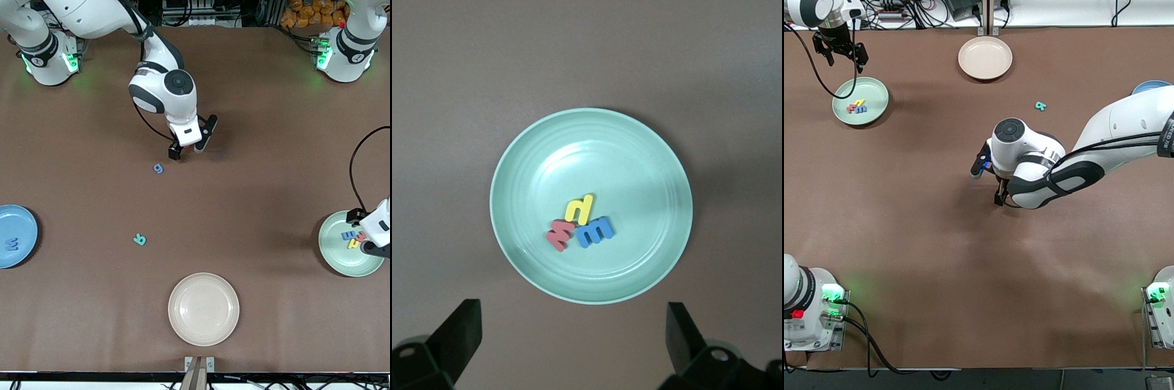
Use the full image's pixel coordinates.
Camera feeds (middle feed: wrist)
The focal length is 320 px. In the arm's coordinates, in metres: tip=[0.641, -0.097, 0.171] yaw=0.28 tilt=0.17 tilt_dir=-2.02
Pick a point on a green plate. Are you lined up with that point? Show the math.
Green plate: at (632, 191)
Spot straight below the gripper: (602, 224)
Offset right in the image ≈ 0.031 m
Offset up in the image ≈ 0.035 m
Image right, in the arm's axes = (cos(yaw), sin(yaw)) = (cos(0.28), sin(0.28)) = (0.961, 0.276)
Image up, in the arm's axes = (-sin(yaw), cos(yaw)) = (-0.276, 0.961)
Move = offset right × image right + offset up × image up = 0.031 × (0.961, 0.276) + 0.035 × (-0.276, 0.961) = (0.020, 0.042) m
New position = tip + move = (0.641, -0.097) + (0.020, 0.042) = (0.661, -0.055) m
Distance to move = √(0.020² + 0.042²) = 0.047 m
Lined up (within 0.02 m)? 0.047 ≥ 0.02, so no
